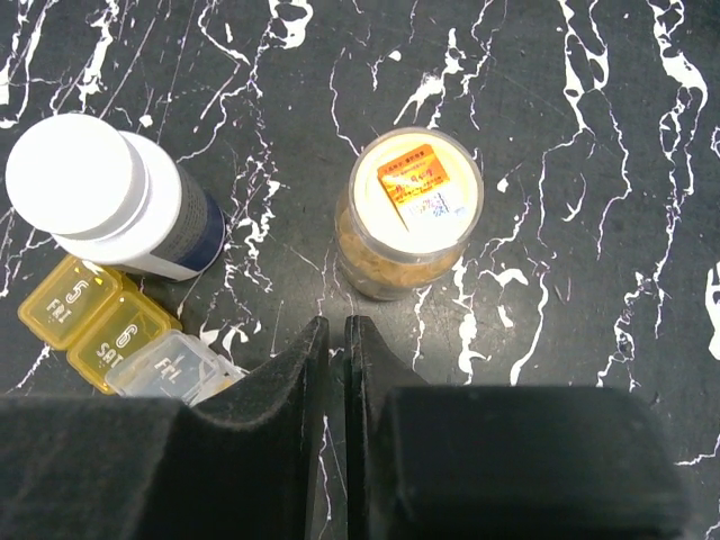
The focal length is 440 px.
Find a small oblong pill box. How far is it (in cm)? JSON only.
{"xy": [131, 321], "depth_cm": 19.2}
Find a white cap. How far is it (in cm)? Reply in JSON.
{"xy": [75, 180], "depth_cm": 13.5}
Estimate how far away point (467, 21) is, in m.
0.24
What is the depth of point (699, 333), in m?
0.22
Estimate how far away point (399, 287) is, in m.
0.17
